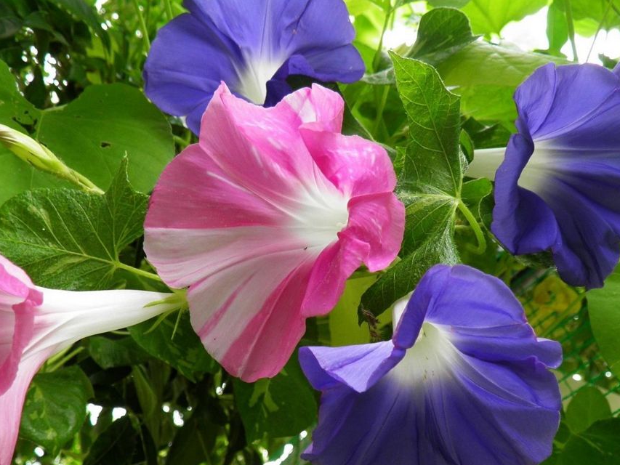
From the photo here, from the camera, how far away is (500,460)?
12.4 inches

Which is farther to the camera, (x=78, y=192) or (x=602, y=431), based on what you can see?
(x=602, y=431)

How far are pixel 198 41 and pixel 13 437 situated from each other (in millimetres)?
248

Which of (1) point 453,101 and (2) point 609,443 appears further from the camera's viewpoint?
(2) point 609,443

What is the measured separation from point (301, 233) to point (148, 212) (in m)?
0.06

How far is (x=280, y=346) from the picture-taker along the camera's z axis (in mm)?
287

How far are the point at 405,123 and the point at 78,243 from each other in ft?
0.95

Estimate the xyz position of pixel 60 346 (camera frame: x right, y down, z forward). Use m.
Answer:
(-0.11, 0.05, 0.32)

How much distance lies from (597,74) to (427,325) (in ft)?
0.46

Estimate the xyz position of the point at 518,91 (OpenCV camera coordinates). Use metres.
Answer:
(0.09, -0.06, 0.33)

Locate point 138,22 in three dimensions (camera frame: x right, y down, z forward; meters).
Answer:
(-0.16, -0.19, 0.70)

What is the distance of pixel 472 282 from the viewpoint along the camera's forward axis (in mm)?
276

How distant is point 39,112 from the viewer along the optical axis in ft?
1.78

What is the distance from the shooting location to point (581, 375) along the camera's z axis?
92 cm

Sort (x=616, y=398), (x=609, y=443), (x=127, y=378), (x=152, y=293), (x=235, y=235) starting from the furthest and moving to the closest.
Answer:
(x=616, y=398)
(x=127, y=378)
(x=609, y=443)
(x=152, y=293)
(x=235, y=235)

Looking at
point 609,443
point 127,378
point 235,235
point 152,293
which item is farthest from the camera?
point 127,378

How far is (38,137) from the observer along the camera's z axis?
0.52 meters

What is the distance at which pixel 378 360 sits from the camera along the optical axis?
0.27 metres

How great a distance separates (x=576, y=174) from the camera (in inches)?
14.4

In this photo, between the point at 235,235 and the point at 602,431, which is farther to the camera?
the point at 602,431

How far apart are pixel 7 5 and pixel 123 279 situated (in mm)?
332

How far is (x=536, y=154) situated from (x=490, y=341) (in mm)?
114

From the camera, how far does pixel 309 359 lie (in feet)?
0.92
